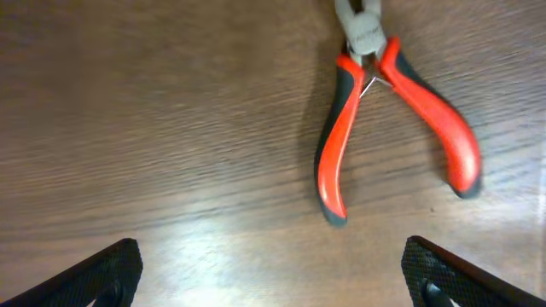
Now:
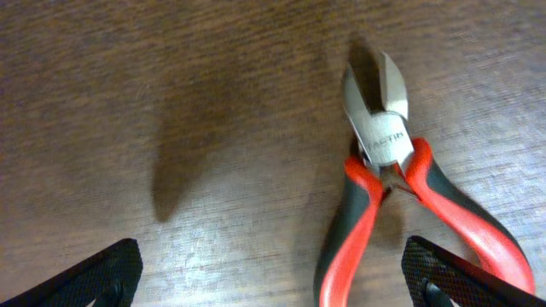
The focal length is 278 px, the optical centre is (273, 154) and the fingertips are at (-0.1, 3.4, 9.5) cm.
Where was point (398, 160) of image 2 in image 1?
[375, 51]
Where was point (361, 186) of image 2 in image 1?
[348, 72]
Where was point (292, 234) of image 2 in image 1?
[297, 128]
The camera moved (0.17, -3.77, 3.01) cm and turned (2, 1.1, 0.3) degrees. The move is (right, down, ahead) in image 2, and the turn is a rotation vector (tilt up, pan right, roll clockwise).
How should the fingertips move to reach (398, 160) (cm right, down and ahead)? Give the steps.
Same point in image 1: (375, 51)
Lens distortion: small
Without the rotation = (375, 51) rotated by (-2, -1.1, -0.3) degrees = (367, 62)
Disparity in y = 62 − 160 = -98 px
Pixels from centre = 62 − 154 = -92 px
Depth = (focal length × move down − pixels from centre × move ahead) / disparity = (278 × (-3.77) − (-92) × 3.01) / (-98) = (-1048.06 − (-276.92)) / (-98) = -771.14 / (-98) = 7.9 cm
Right of the camera = (x − centre x) × depth / focal length = (398 − 273) × 7.9 / 278 = 3.6 cm
Down from the camera = (y − centre y) × depth / focal length = (160 − 154) × 7.9 / 278 = 0.2 cm
Offset = (right, down, depth) − fingertips = (3.6, 0.2, 7.9) − (-0.1, 3.4, 9.5) = (3.7, -3.2, -1.6) cm
Between the fingers? no
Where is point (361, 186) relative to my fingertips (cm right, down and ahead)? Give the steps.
Same point in image 1: (348, 72)
Lens distortion: small
Without the rotation = (348, 72) rotated by (-2, -1.1, -0.3) degrees = (341, 82)
Disparity in y = 82 − 186 = -104 px
Pixels from centre = 82 − 154 = -72 px
Depth = (focal length × move down − pixels from centre × move ahead) / disparity = (278 × (-3.77) − (-72) × 3.01) / (-104) = (-1048.06 − (-216.72)) / (-104) = -831.34 / (-104) = 8.0 cm
Right of the camera = (x − centre x) × depth / focal length = (361 − 273) × 8.0 / 278 = 2.5 cm
Down from the camera = (y − centre y) × depth / focal length = (186 − 154) × 8.0 / 278 = 0.9 cm
Offset = (right, down, depth) − fingertips = (2.5, 0.9, 8.0) − (-0.1, 3.4, 9.5) = (2.6, -2.5, -1.5) cm
Between the fingers? no
